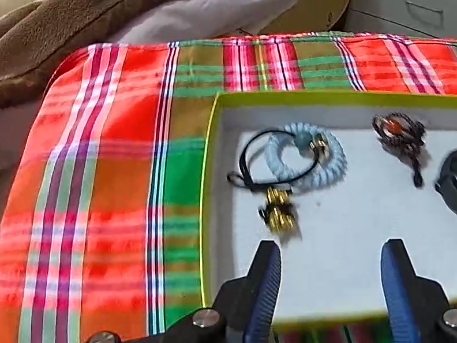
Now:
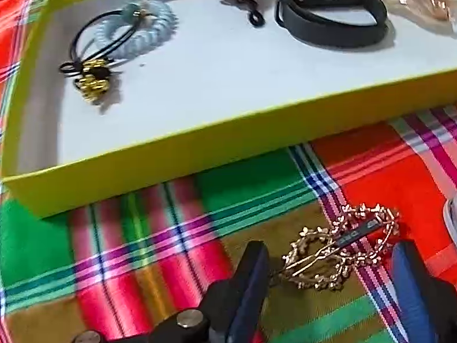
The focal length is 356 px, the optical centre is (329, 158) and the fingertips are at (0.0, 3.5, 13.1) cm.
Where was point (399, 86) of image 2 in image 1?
out of view
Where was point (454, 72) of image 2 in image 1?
out of view
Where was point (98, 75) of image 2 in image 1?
[283, 209]
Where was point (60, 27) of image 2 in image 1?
[226, 128]
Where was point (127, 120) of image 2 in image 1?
[313, 269]
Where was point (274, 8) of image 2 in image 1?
[436, 176]
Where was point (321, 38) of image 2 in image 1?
out of view
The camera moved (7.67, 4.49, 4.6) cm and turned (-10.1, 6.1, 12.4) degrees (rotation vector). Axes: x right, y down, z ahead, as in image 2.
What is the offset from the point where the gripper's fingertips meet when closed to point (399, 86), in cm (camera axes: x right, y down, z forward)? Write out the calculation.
Match in image 1: out of view, so can't triangulate
Depth by eye ≈ 14.8 cm
Right of the camera = (x - centre x) * depth / focal length = (399 - 329) * 14.8 / 356 = 2.9 cm
Down from the camera = (y - centre y) * depth / focal length = (86 - 158) * 14.8 / 356 = -3.0 cm
From the fingertips = (right, down, depth) - fingertips = (2.9, -3.0, 14.8) - (0.0, 3.5, 13.1) = (2.9, -6.5, 1.7) cm
Is that point where the fingertips would close? no
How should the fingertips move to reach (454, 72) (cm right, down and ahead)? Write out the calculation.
Match in image 1: out of view, so can't triangulate
Depth by eye ≈ 15.7 cm
Right of the camera ≈ 5.9 cm
Down from the camera ≈ -4.1 cm
From the fingertips = (right, down, depth) - fingertips = (5.9, -4.1, 15.7) - (0.0, 3.5, 13.1) = (5.9, -7.6, 2.6) cm
Is that point where the fingertips would close? no
